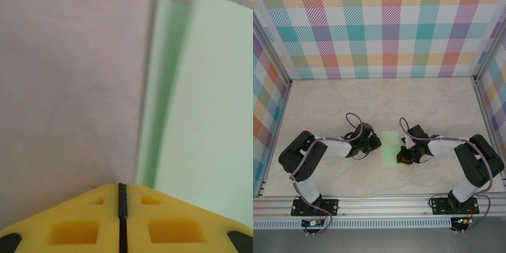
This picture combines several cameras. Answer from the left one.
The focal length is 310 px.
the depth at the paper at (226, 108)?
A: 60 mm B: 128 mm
B
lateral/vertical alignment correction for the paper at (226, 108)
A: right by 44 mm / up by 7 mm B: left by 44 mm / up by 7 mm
A
